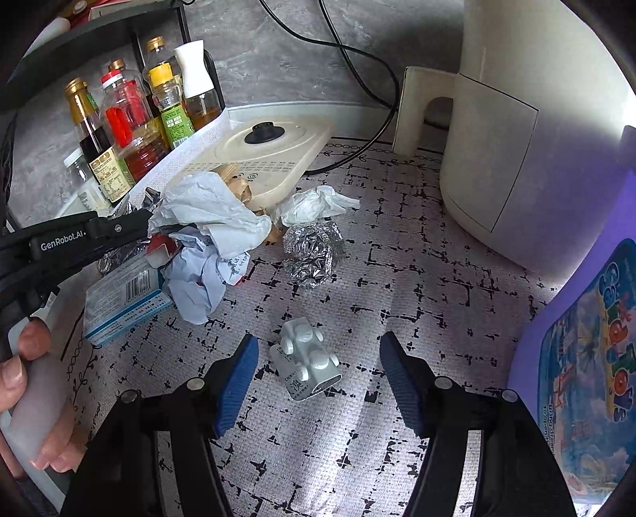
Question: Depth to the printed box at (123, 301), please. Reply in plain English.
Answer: Maybe 0.157 metres.

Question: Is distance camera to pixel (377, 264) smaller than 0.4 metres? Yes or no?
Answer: yes

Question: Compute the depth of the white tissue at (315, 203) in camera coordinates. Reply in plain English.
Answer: I'd say 0.170 metres.

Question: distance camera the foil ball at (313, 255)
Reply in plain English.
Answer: Approximately 0.156 metres.

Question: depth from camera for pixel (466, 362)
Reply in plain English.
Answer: I'd estimate 0.132 metres.

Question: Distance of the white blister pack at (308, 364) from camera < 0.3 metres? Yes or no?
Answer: yes

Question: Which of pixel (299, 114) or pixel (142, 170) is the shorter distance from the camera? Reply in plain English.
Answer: Pixel (142, 170), it seems.

